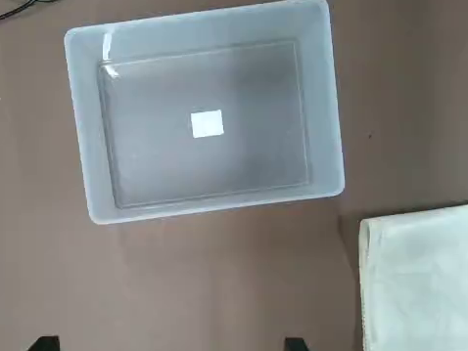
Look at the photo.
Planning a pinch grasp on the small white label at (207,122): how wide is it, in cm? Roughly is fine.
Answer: 4 centimeters
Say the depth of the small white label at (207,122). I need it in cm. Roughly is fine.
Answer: 57 centimeters
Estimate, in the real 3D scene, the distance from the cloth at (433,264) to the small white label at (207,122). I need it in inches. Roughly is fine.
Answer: 16 inches
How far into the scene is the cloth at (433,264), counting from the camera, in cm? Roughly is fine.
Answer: 57 centimeters
